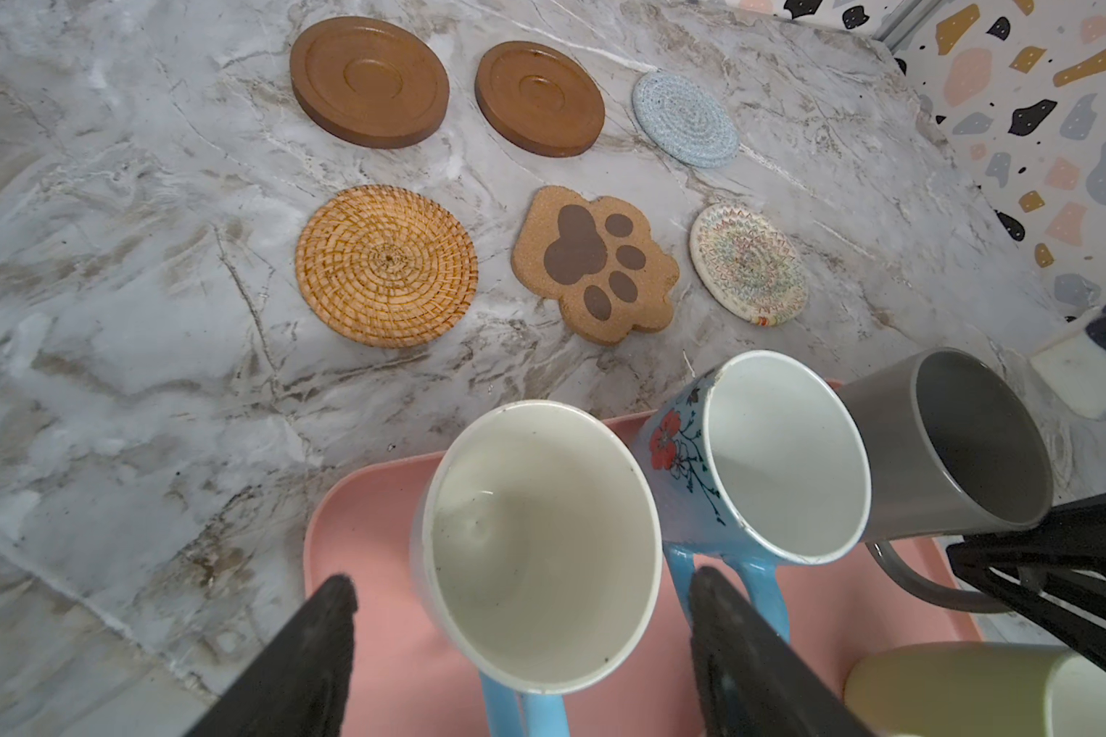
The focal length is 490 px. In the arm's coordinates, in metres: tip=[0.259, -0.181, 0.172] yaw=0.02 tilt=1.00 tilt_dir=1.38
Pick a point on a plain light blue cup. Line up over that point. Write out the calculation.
Plain light blue cup: at (539, 530)
Going straight down, the gripper lands at: (413, 602)
Error right in the image ≈ 0.055 m
Error up in the image ≈ 0.029 m
Image right, in the arm's axes = (cos(yaw), sin(yaw)) = (cos(0.02), sin(0.02)) = (1.000, 0.020)
Image up, in the arm's axes = (-sin(yaw), cos(yaw)) = (-0.020, 1.000)
Move = error right * image right + error up * image up = 0.055 * (1.000, 0.020) + 0.029 * (-0.020, 1.000) = (0.054, 0.030) m
New position = tip + move = (0.259, -0.181) + (0.054, 0.030) = (0.313, -0.151) m
Distance to move = sqrt(0.054^2 + 0.030^2) = 0.062 m
Already lined up (within 0.02 m)? 0.062 >= 0.02, so no
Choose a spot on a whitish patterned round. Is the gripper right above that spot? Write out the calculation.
Whitish patterned round: at (748, 263)
Going straight down, the gripper lands at: (413, 602)
Error right in the image ≈ 0.240 m
Error up in the image ≈ 0.221 m
Image right, in the arm's axes = (cos(yaw), sin(yaw)) = (cos(0.02), sin(0.02)) = (1.000, 0.020)
Image up, in the arm's axes = (-sin(yaw), cos(yaw)) = (-0.020, 1.000)
Move = error right * image right + error up * image up = 0.240 * (1.000, 0.020) + 0.221 * (-0.020, 1.000) = (0.236, 0.226) m
New position = tip + move = (0.259, -0.181) + (0.236, 0.226) = (0.495, 0.045) m
Distance to move = sqrt(0.236^2 + 0.226^2) = 0.327 m
Lined up (within 0.02 m)? 0.327 >= 0.02, so no
